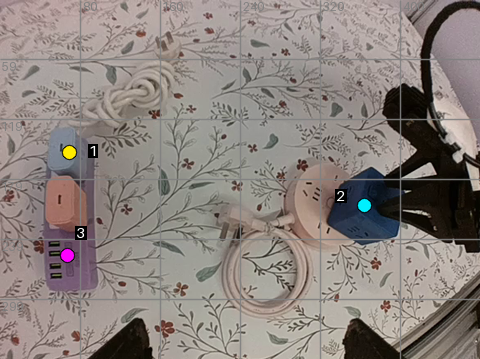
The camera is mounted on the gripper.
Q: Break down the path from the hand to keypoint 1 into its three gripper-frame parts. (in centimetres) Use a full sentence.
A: For the tool tip to get to keypoint 1, move it 15.9 cm left, 2.9 cm up and 14.8 cm forward.
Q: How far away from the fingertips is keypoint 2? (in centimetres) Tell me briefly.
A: Keypoint 2 lies roughly 20.9 cm from the fingertips.
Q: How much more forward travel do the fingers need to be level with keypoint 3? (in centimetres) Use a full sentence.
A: Along the tool axis, keypoint 3 sits beyond the tool tip by 11.9 cm.
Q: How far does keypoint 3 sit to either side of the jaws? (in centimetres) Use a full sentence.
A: Compared with the fingertips, keypoint 3 sits off to the side by 17.2 cm left.
